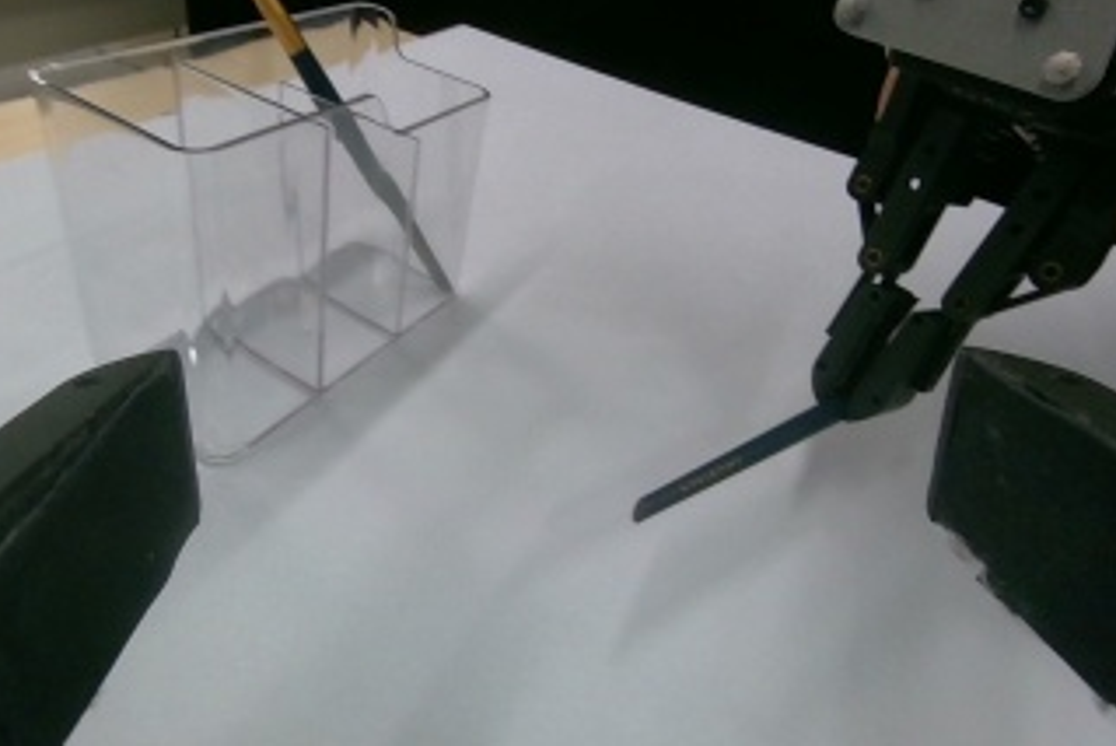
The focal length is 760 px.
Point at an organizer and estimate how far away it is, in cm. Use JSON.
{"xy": [267, 204], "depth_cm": 18.8}
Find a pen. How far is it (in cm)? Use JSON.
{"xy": [281, 26], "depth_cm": 23.7}
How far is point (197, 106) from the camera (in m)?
0.218
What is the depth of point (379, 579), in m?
0.202
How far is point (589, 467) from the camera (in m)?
0.246
